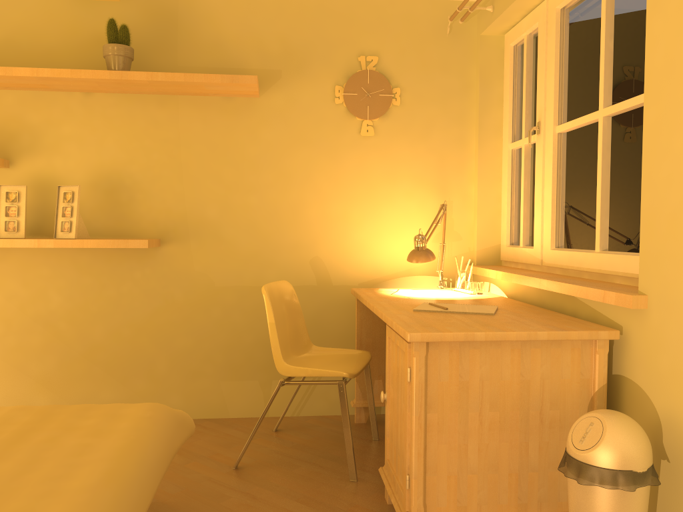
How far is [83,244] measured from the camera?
9.24 ft

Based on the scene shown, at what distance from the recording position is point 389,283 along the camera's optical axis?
329 cm

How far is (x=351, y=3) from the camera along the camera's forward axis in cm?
320

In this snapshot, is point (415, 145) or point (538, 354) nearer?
point (538, 354)

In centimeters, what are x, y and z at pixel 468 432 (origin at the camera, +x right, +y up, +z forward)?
(40, -55, 185)

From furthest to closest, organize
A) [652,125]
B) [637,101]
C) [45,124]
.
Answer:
1. [45,124]
2. [637,101]
3. [652,125]

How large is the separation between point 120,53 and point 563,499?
8.77ft

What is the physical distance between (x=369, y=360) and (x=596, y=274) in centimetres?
106

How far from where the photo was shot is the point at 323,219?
3234 mm

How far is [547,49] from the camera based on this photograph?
269 centimetres

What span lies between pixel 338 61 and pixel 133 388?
2.08 m

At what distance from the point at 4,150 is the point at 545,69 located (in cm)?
271

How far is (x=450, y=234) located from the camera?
331 cm

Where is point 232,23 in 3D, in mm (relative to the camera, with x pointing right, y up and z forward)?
(-579, 1237, 3138)

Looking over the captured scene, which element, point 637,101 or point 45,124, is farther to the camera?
point 45,124

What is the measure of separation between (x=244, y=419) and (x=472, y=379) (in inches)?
68.1

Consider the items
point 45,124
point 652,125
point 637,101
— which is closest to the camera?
point 652,125

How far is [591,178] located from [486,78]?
1114mm

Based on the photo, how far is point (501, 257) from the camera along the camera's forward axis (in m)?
3.25

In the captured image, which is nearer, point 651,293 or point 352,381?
point 651,293

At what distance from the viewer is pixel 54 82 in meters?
2.87

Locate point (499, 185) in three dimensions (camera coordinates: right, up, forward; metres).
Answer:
(0.87, 0.39, 3.28)

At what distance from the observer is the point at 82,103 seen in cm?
307
